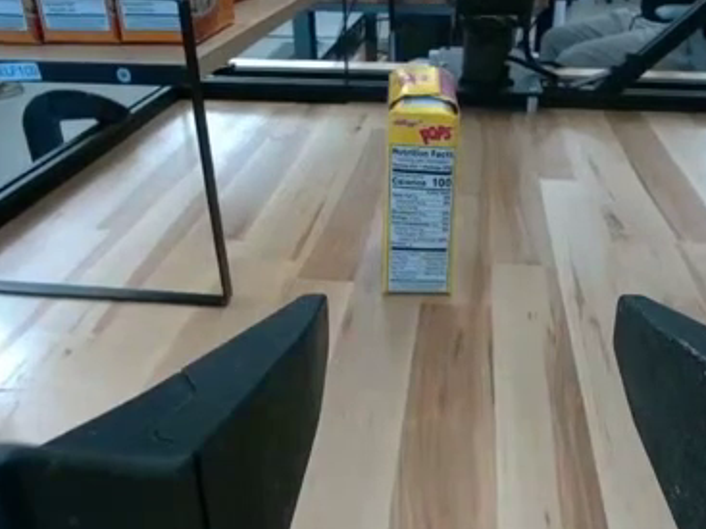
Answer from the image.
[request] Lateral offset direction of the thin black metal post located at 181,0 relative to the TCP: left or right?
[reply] left
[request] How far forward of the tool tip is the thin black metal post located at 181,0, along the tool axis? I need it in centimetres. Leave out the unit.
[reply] 22.5
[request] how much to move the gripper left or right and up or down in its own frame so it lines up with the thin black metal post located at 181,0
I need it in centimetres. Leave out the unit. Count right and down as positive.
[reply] (-12.9, -5.1)
